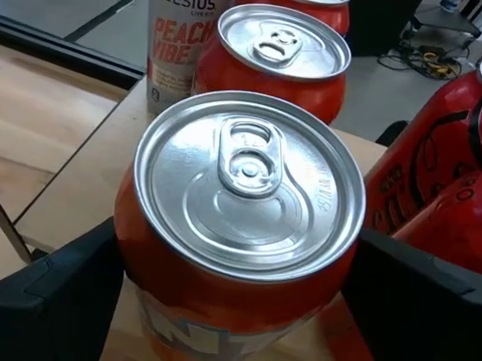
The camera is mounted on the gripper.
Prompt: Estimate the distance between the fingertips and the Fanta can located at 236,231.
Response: 4.0 cm

